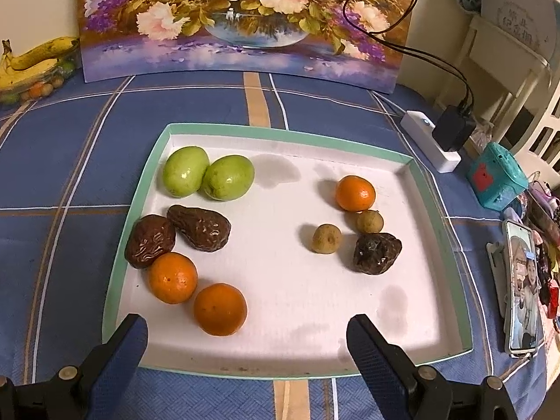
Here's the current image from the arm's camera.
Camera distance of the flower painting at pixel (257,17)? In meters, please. That's 0.318 m.
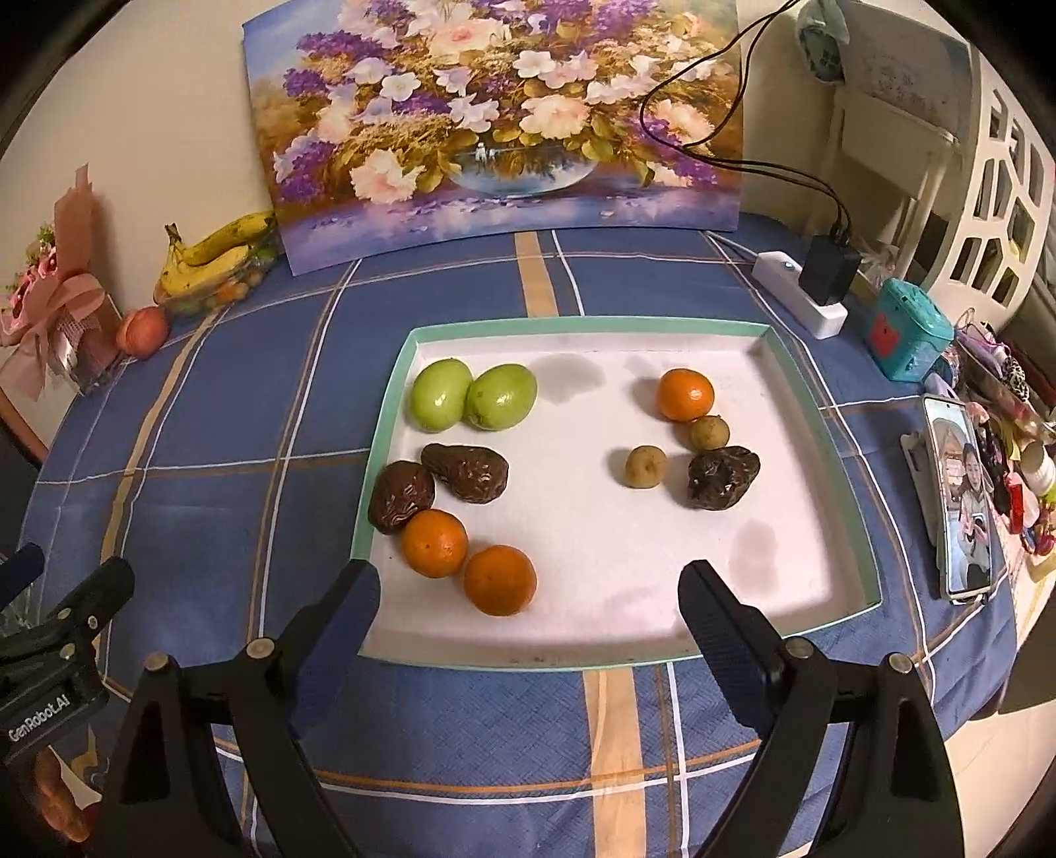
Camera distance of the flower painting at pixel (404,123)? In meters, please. That's 0.319 m.
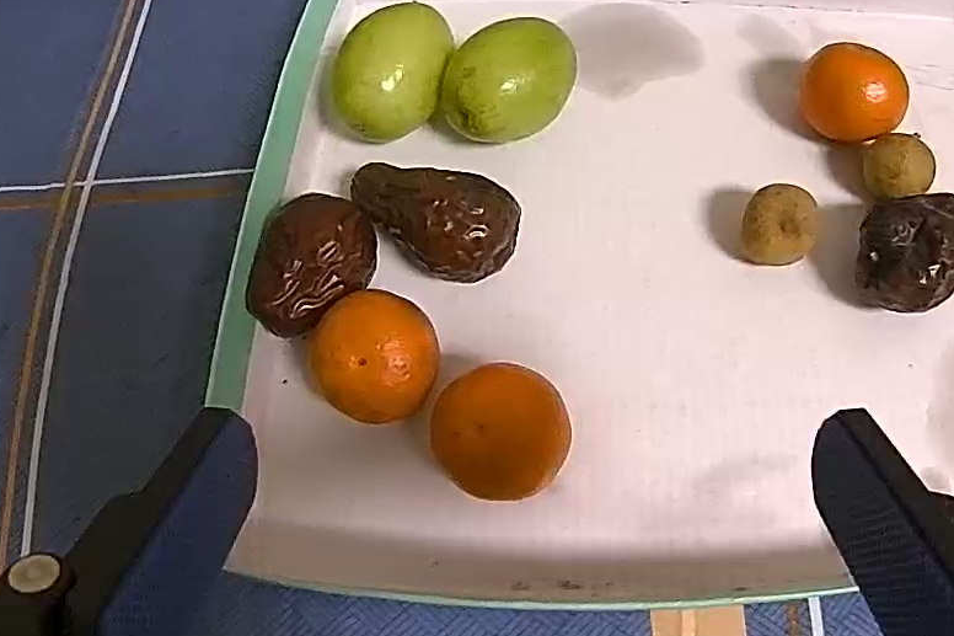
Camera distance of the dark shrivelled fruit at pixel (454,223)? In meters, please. That's 0.210 m.
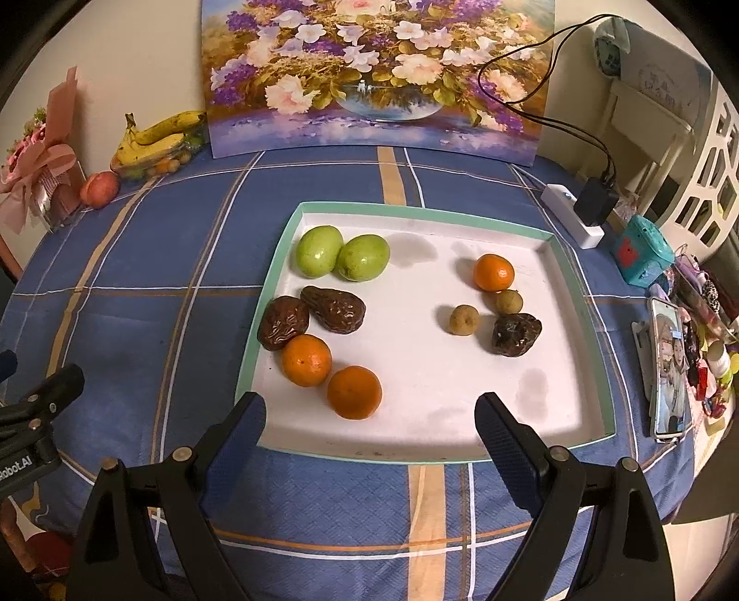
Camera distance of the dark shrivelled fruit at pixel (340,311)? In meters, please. That's 0.202 m.
